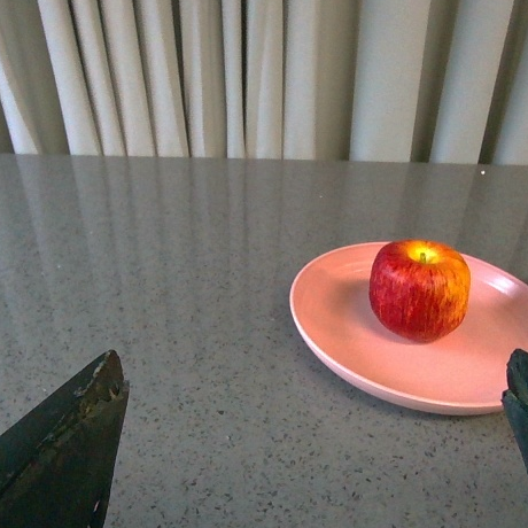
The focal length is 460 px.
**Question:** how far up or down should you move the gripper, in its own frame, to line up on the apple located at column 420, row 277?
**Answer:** Down 3.6 in

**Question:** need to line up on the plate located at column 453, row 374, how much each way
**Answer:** Right 4.7 in, down 6.0 in

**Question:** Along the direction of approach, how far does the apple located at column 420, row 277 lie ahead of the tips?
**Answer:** 7.1 in

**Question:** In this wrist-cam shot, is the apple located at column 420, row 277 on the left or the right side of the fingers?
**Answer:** Right

